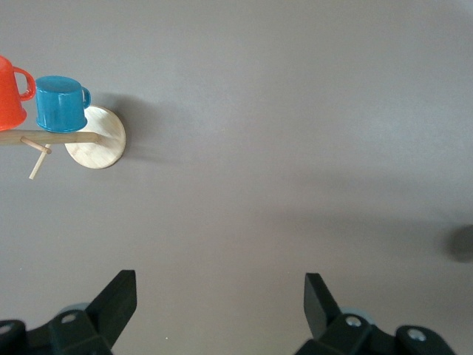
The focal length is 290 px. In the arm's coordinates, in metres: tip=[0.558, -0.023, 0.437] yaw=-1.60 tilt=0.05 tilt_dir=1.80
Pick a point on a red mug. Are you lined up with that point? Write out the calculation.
Red mug: pixel (11, 95)
Spot straight below the gripper: (245, 188)
Offset right in the picture ≈ -0.265 m
Offset up in the picture ≈ 0.149 m
Picture right, in the arm's axes = (cos(yaw), sin(yaw)) = (cos(-1.60), sin(-1.60)) = (-0.029, -1.000)
Picture up, in the arm's axes = (-sin(yaw), cos(yaw)) = (1.000, -0.029)
Move = offset right * picture right + offset up * picture up = -0.265 * (-0.029, -1.000) + 0.149 * (1.000, -0.029) = (0.157, 0.261) m
Target = tip + move = (0.558, -0.023) + (0.157, 0.261) = (0.715, 0.238) m
Distance to move = sqrt(0.157^2 + 0.261^2) = 0.305 m
Lined up (within 0.02 m)? 0.305 >= 0.02, so no
